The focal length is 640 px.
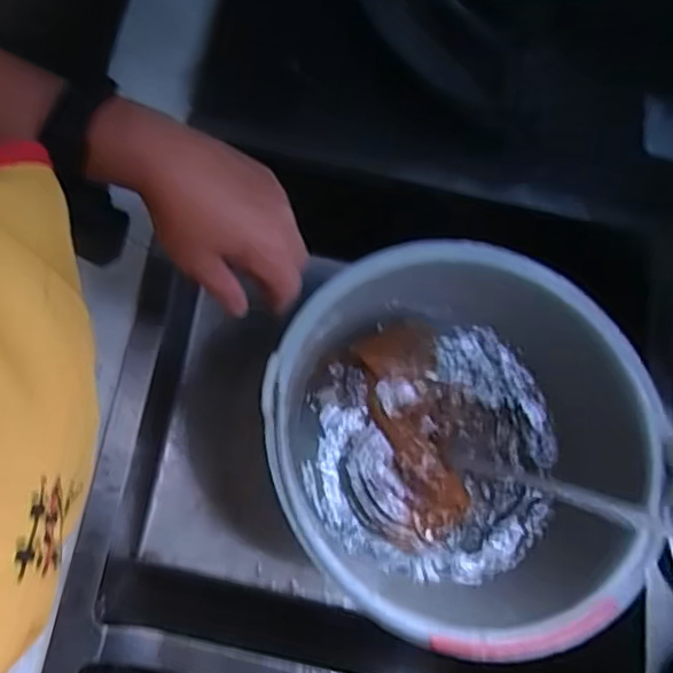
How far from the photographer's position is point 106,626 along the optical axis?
450mm

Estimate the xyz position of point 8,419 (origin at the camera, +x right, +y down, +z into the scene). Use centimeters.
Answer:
(-11.6, 3.0, 21.5)

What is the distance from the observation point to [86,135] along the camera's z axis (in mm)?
315

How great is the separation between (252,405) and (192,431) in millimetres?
70

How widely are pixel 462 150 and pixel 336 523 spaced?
34.0 cm

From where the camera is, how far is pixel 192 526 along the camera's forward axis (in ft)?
2.162

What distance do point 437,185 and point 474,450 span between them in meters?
0.236

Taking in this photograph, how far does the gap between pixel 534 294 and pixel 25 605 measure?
0.448 m

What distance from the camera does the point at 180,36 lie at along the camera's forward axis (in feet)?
1.767

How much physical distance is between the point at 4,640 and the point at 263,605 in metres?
0.408

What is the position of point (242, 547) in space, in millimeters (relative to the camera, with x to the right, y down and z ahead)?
(-100, 210, 672)

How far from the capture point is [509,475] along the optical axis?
61.4 centimetres

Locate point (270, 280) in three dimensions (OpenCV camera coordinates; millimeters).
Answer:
(-41, -34, 377)

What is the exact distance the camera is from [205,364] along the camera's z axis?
26.56 inches

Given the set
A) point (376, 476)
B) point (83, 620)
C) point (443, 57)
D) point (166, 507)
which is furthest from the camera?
point (166, 507)

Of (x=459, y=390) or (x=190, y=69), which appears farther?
(x=459, y=390)

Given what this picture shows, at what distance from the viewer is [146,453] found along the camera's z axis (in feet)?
2.179

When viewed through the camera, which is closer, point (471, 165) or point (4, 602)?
point (4, 602)

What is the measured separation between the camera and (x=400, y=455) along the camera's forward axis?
59.9cm

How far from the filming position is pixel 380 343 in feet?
2.013

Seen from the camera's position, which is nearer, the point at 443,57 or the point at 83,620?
the point at 83,620

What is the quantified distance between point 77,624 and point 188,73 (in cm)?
45.0

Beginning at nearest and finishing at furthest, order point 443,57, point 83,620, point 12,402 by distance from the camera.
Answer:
point 12,402, point 83,620, point 443,57
